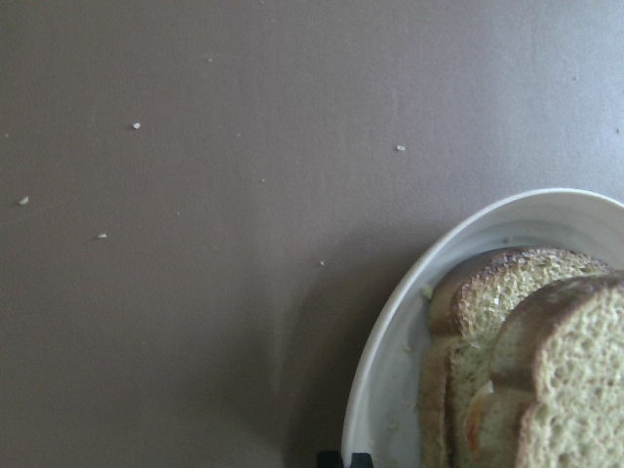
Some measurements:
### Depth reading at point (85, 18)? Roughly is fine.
15 cm

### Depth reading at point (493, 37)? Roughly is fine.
21 cm

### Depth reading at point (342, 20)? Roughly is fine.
18 cm

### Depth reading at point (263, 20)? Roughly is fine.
17 cm

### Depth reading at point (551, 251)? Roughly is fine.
17 cm

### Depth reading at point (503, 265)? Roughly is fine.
16 cm

